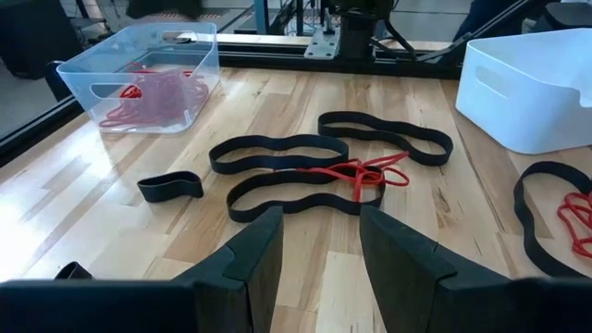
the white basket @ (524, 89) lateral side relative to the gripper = Right
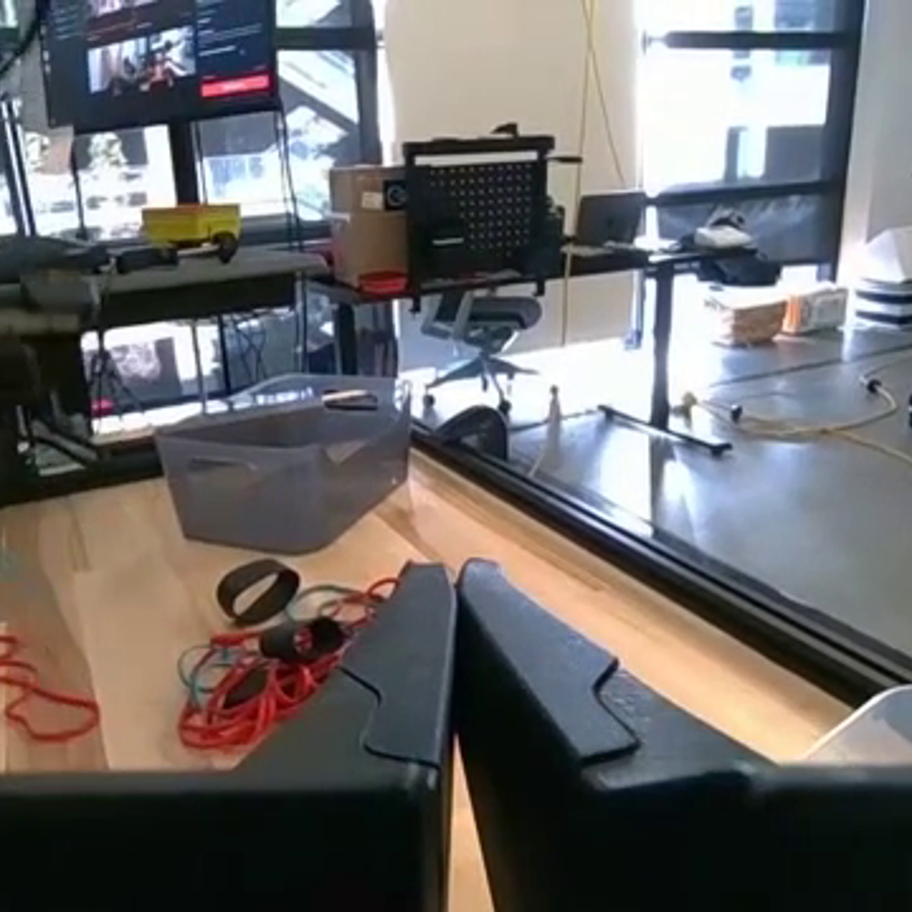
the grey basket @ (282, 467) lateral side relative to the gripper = Left
